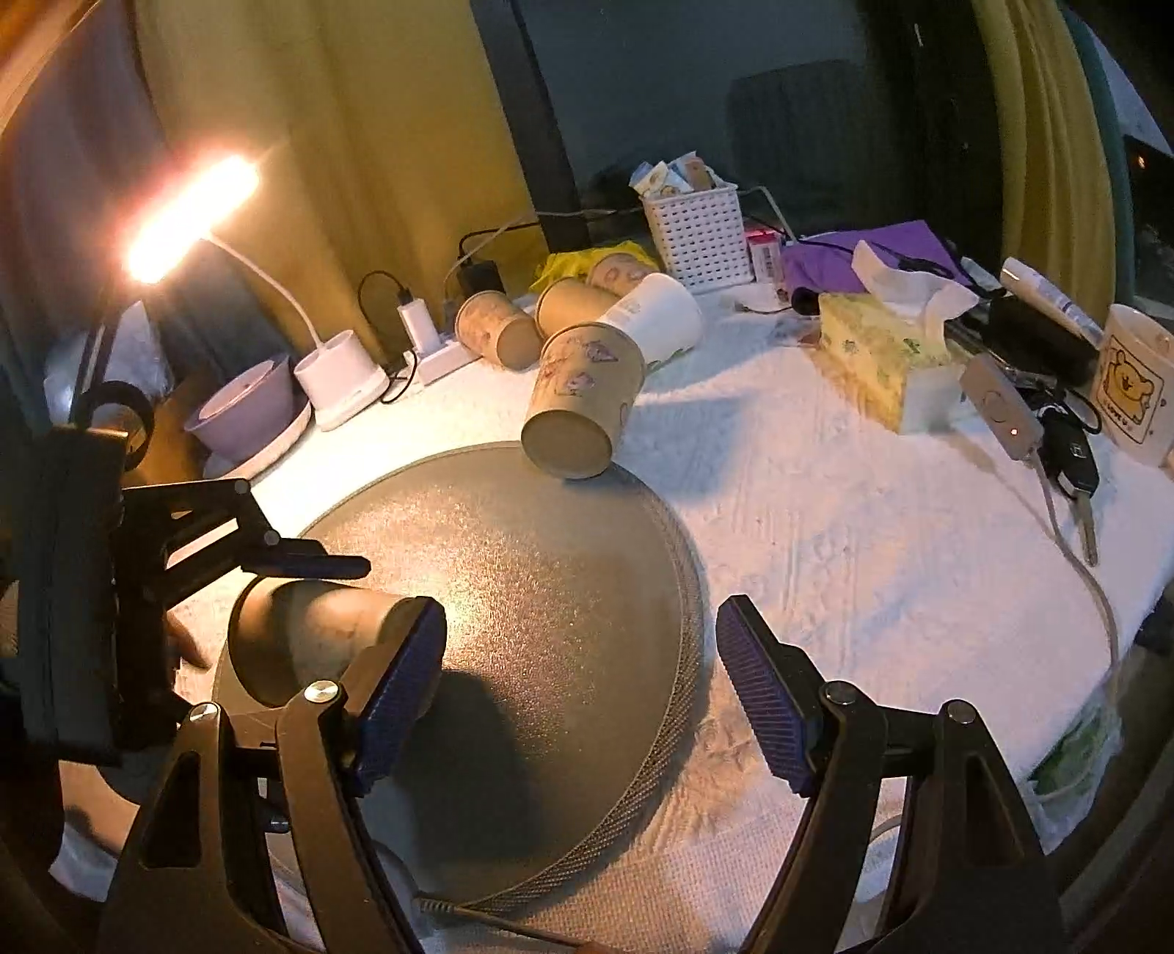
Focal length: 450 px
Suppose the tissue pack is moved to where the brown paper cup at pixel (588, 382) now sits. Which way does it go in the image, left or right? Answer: left
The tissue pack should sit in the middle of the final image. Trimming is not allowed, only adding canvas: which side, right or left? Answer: right
